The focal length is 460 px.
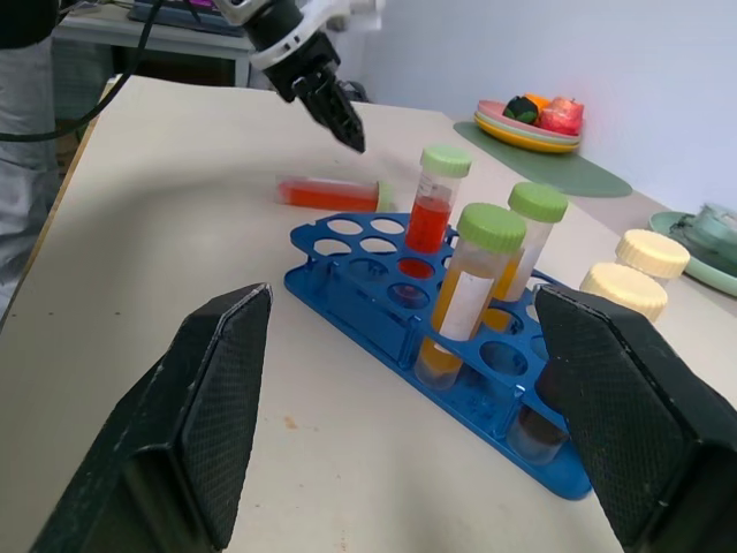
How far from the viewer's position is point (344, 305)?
304 millimetres

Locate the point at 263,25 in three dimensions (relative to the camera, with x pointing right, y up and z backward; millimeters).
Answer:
(-80, 194, -355)

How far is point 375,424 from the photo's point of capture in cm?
25.0

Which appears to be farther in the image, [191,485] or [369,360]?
[369,360]

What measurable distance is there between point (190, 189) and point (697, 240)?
58.2 centimetres

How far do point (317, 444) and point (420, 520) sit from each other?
0.06m

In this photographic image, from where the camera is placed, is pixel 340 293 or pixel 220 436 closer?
pixel 220 436

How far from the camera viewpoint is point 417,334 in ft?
0.88

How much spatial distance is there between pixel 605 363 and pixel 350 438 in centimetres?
18.5

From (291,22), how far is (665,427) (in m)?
0.38

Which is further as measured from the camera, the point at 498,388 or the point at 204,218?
the point at 204,218

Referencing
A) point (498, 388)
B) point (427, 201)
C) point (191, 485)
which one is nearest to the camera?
point (191, 485)

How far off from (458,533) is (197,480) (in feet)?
0.60

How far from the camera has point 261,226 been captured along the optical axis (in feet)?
1.33

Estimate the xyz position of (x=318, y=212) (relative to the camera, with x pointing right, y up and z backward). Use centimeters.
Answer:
(-4.6, 6.0, -45.0)

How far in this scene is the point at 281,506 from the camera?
0.20 m

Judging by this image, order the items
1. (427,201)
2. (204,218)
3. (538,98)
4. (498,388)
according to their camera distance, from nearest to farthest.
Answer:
(498,388), (427,201), (204,218), (538,98)

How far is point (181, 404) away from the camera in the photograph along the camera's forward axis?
0.06 meters

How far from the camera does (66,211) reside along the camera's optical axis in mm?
373

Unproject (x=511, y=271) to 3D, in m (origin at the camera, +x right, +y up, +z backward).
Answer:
(0.092, 0.001, -0.286)

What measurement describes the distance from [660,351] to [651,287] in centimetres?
14.5

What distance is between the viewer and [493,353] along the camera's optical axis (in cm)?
25.9

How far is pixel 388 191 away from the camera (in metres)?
0.48
